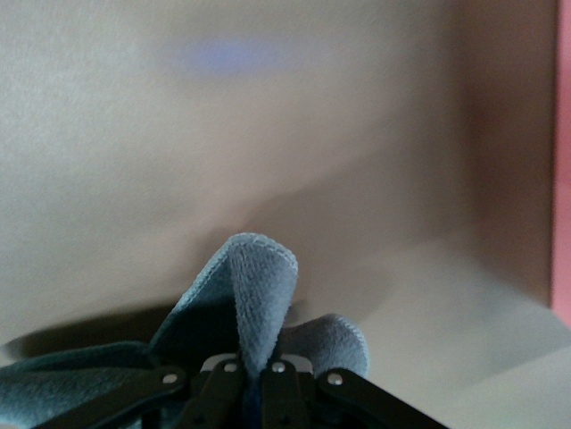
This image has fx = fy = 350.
Question: distance from the spot at pixel (208, 336) to the cloth seen at (256, 276)?
1: 6 cm
2: 10 cm
Answer: 1: 6 cm

Question: distance from the spot at pixel (543, 198) to the spot at pixel (165, 247)?
1: 13 cm
2: 22 cm
Answer: 2: 22 cm

Question: distance from the spot at pixel (397, 142) to the spot at pixel (223, 72)?
1: 9 cm
2: 14 cm
3: 22 cm
Answer: 1: 9 cm

